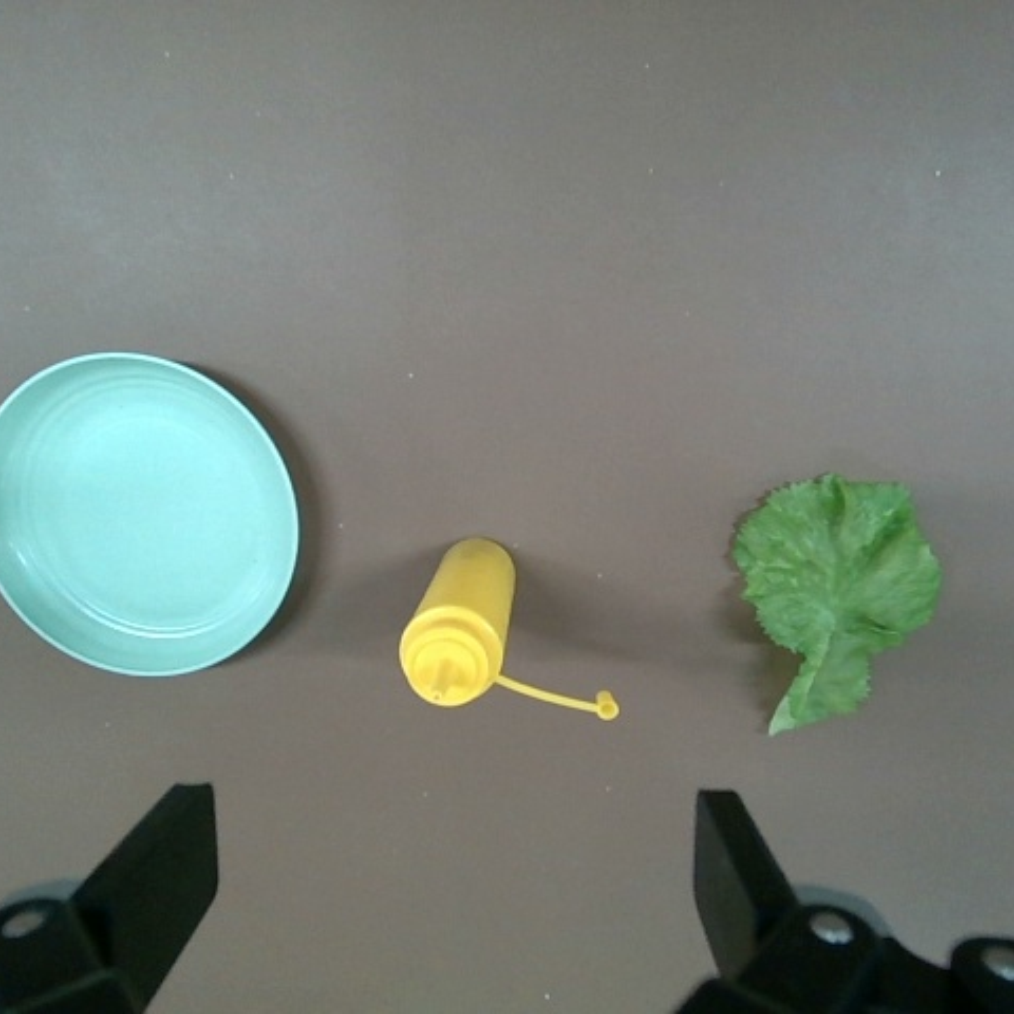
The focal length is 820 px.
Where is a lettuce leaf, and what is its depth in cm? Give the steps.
Pixel: (833, 554)
Opposite edges: (819, 478), (864, 697)
Apparent span = sqrt((864 - 819)^2 + (697 - 478)^2) = 224 px
Physical span: about 14.1 cm
Depth = focal length * physical span / apparent span = 820 * 14.1 / 224 = 51.6 cm
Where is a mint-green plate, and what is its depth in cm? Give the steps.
Pixel: (134, 497)
Opposite edges: (134, 353), (134, 674)
Apparent span = 674 - 353 = 321 px
Physical span: about 19.7 cm
Depth = focal length * physical span / apparent span = 820 * 19.7 / 321 = 50.3 cm
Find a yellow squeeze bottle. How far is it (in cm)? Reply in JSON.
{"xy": [453, 649], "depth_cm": 36.1}
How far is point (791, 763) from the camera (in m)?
0.53
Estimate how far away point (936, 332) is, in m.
0.47
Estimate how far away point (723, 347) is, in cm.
47.3
